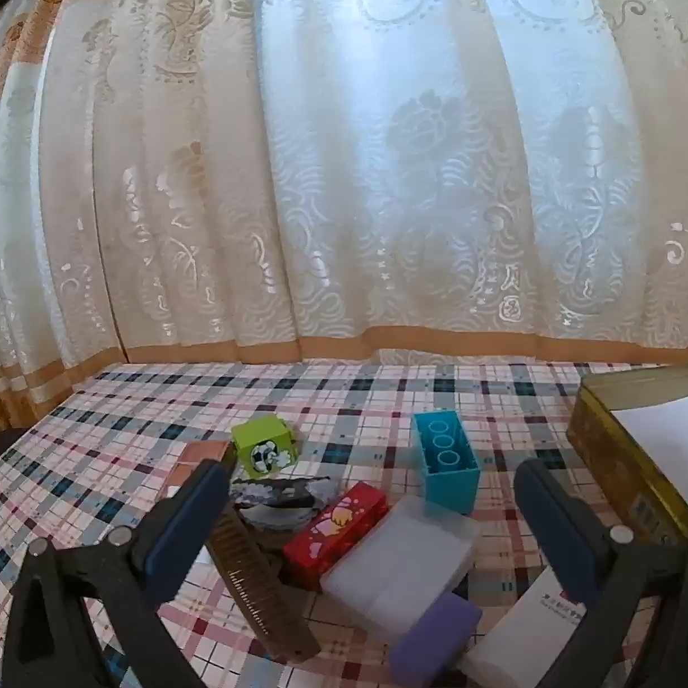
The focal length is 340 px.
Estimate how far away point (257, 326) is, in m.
0.398
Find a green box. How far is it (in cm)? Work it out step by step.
Position in the image: (266, 447)
Edges: (256, 418), (273, 471)
Size in pixels = sqrt((273 - 256)^2 + (471 - 418)^2) = 56 px
Actual size: about 4.1 cm
Depth = focal length * actual size / size in pixels = 340 * 4.1 / 56 = 24.9 cm
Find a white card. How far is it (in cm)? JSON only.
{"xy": [537, 624], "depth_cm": 11.9}
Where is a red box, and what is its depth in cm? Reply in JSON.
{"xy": [316, 549], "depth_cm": 14.7}
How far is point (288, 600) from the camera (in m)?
0.129
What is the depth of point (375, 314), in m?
0.395
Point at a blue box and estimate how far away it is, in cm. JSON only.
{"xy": [446, 462], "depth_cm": 19.8}
